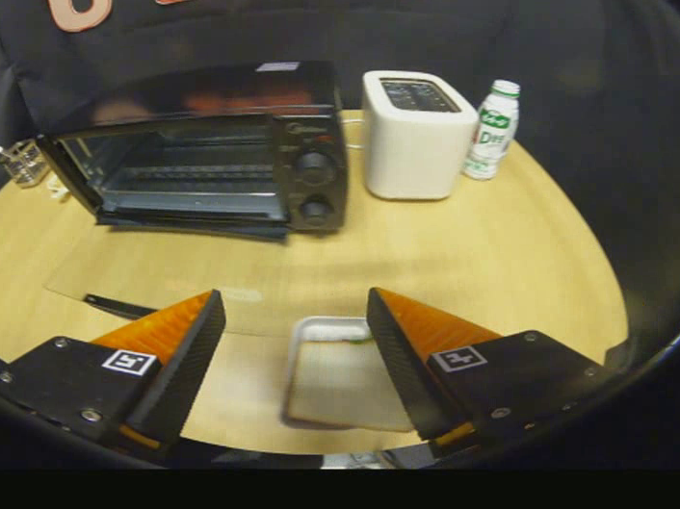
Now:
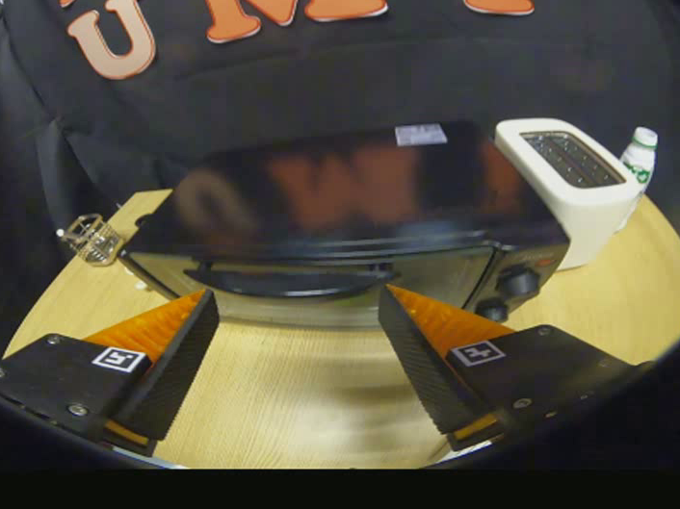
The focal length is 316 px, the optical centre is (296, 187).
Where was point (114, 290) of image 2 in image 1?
[36, 209]
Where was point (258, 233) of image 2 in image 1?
[142, 126]
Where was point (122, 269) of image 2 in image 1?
[46, 187]
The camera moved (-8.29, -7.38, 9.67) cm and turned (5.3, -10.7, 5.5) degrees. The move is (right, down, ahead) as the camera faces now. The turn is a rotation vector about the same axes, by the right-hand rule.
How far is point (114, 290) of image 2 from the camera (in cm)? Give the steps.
In image 1: (36, 209)
Lens distortion: too large to triangulate
Depth by eye ≈ 53.1 cm
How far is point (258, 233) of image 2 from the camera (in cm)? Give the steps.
In image 1: (142, 126)
Lens distortion: too large to triangulate
Depth by eye ≈ 24.5 cm
